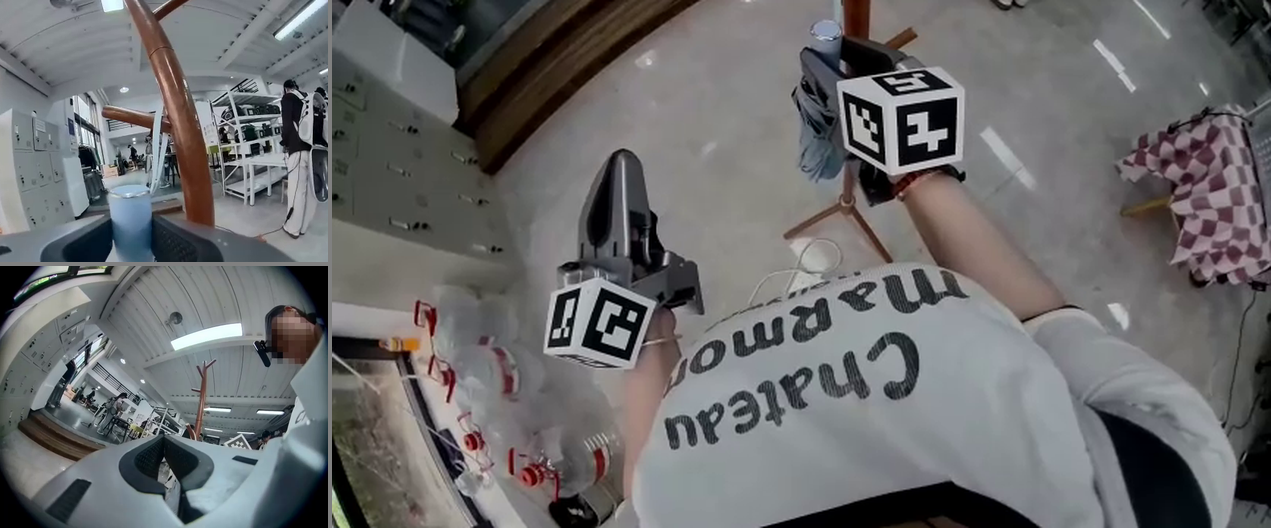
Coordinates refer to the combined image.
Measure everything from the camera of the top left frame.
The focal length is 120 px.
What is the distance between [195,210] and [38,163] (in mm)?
1711

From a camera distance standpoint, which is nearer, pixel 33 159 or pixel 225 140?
pixel 33 159

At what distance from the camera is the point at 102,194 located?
240.8 centimetres

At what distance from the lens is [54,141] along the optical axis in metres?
1.327

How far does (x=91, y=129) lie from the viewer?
15.127ft

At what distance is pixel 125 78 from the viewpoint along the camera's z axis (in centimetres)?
229.4

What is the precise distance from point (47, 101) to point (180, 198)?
3432mm

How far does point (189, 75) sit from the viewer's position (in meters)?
2.704

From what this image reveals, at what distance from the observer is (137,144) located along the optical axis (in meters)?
5.701

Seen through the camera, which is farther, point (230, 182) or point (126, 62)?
point (230, 182)

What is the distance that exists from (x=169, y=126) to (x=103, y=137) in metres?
5.645

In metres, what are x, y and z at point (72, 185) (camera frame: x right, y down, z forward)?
(-1.486, 0.870, 1.491)

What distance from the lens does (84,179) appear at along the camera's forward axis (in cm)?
197.5

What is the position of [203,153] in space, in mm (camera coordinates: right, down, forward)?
(39, 21, 119)

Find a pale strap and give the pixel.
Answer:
(155, 146)

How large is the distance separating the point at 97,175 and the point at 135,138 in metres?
3.131

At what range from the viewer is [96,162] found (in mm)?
3106

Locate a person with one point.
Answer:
[297,155]

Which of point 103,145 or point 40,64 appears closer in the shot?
point 40,64
